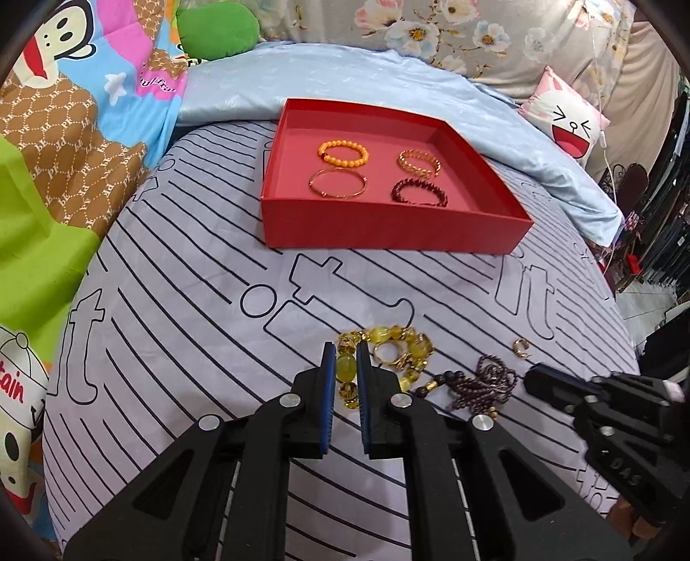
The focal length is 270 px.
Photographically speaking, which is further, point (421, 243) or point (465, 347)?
point (421, 243)

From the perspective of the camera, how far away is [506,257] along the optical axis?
0.241 meters

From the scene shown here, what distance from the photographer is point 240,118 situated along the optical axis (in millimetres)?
319

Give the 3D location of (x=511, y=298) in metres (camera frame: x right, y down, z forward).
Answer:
(0.153, 0.016, 0.210)

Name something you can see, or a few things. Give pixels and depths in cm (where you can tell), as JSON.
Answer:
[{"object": "tangled purple bead strand", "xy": [492, 376]}, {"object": "gold hoop earring", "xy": [522, 348]}, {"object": "yellow bead bracelet", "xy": [390, 345]}, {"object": "red box", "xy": [388, 225], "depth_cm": 19.2}]

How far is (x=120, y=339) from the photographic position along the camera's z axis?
0.134 meters

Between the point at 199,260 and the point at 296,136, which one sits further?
the point at 296,136

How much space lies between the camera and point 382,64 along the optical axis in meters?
0.667

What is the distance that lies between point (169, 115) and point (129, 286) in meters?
0.291

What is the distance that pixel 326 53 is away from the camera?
66.9 centimetres

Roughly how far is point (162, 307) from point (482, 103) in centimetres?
97.2

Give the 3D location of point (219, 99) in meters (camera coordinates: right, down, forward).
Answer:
(-0.191, -0.275, 0.302)

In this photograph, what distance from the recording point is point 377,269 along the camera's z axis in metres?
0.204

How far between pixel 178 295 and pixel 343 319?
0.396ft

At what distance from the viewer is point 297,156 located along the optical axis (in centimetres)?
28.3

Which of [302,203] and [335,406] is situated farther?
[302,203]

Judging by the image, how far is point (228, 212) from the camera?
21.8 centimetres

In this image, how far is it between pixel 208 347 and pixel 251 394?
4.1cm
